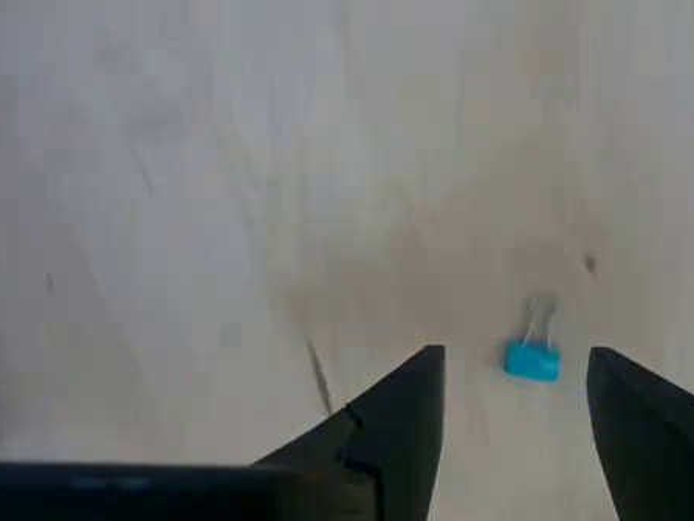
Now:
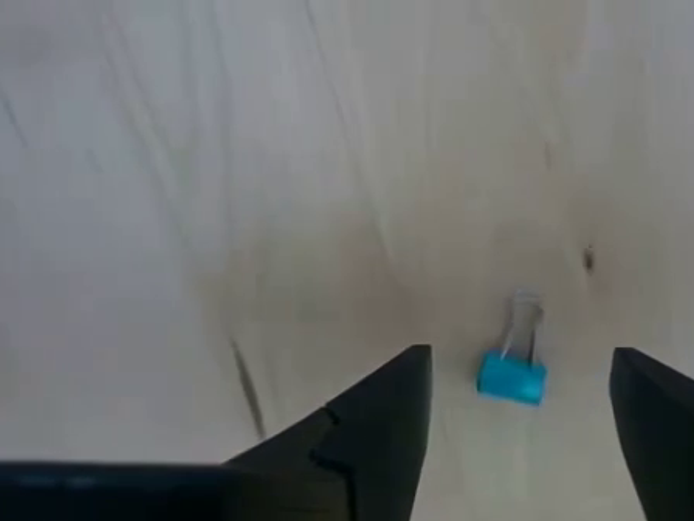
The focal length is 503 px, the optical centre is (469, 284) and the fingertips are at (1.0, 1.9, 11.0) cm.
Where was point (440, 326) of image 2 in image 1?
[469, 321]
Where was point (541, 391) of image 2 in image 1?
[556, 371]
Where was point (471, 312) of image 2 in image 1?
[495, 310]
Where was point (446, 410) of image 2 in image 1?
[477, 389]
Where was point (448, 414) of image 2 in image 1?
[478, 393]
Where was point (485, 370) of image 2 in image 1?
[510, 355]
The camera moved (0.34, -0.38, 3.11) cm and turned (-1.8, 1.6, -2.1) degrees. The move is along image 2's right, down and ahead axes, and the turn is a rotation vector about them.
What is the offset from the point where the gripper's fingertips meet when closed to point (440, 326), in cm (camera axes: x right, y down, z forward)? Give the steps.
In image 1: (469, 321)
Lens distortion: small
Without the rotation = (469, 321) rotated by (1.8, -1.6, 2.1) degrees = (454, 305)
Shift in y = 305 - 326 = -21 px
Pixels from centre = 305 - 284 = 21 px
Depth = (focal length × move down - pixels from centre × move ahead) / shift = (503 × (-0.38) - 21 × 3.11) / (-21) = (-191.14 - 65.31) / (-21) = -256.45 / (-21) = 12.2 cm
Right of the camera = (x - centre x) × depth / focal length = (440 - 469) × 12.2 / 503 = -0.7 cm
Down from the camera = (y - centre y) × depth / focal length = (326 - 284) × 12.2 / 503 = 1.0 cm
From the fingertips = (right, down, depth) - fingertips = (-0.7, 1.0, 12.2) - (1.0, 1.9, 11.0) = (-1.7, -0.9, 1.2) cm
Is that point where the fingertips would close? maybe
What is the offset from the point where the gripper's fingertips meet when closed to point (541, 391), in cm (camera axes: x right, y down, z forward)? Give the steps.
In image 1: (556, 371)
Lens distortion: small
Without the rotation = (556, 371) rotated by (1.8, -1.6, 2.1) degrees = (538, 357)
Shift in y = 357 - 391 = -34 px
Pixels from centre = 357 - 284 = 73 px
Depth = (focal length × move down - pixels from centre × move ahead) / shift = (503 × (-0.38) - 73 × 3.11) / (-34) = (-191.14 - 227.03) / (-34) = -418.17 / (-34) = 12.3 cm
Right of the camera = (x - centre x) × depth / focal length = (541 - 469) × 12.3 / 503 = 1.8 cm
Down from the camera = (y - centre y) × depth / focal length = (391 - 284) × 12.3 / 503 = 2.6 cm
From the fingertips = (right, down, depth) - fingertips = (1.8, 2.6, 12.3) - (1.0, 1.9, 11.0) = (0.8, 0.7, 1.3) cm
Is that point where the fingertips would close? maybe
